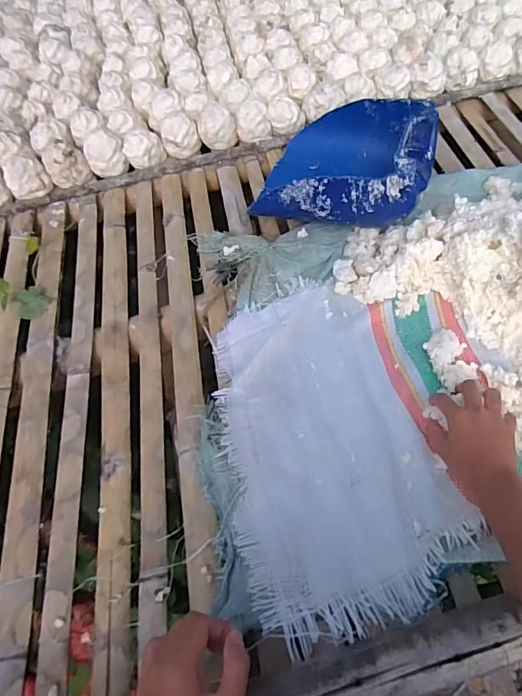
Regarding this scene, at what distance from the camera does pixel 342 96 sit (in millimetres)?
960

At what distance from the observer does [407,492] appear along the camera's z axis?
61.7 centimetres

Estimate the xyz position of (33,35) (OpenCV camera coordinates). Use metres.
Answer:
(-0.610, -0.843, 1.216)

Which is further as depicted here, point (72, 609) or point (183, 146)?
point (183, 146)

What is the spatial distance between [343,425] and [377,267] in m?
0.283

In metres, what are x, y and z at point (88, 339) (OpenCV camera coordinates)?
(-0.293, -0.020, 0.832)

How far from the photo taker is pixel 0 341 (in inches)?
33.66

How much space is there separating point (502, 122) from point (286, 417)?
82.6 cm

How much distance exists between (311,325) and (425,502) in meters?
0.304

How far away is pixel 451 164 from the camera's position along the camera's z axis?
2.974 ft

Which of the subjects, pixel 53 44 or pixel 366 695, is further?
pixel 53 44

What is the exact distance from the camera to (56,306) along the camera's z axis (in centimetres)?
88.0

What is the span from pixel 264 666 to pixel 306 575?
0.341 ft

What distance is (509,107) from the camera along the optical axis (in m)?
0.960

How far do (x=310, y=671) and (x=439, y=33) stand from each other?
126.3 centimetres

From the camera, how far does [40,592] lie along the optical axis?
64.4 cm

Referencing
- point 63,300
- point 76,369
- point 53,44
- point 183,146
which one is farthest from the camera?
point 53,44

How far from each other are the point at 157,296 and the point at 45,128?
51.0cm

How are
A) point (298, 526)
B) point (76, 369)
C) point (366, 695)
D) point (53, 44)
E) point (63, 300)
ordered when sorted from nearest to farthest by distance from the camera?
1. point (366, 695)
2. point (298, 526)
3. point (76, 369)
4. point (63, 300)
5. point (53, 44)

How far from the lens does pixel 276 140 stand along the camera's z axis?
100.5cm

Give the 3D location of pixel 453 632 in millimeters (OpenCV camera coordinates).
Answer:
(193, 279, 479)

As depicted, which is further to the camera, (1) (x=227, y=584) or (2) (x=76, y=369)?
(2) (x=76, y=369)

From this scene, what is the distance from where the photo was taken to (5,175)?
0.984 meters
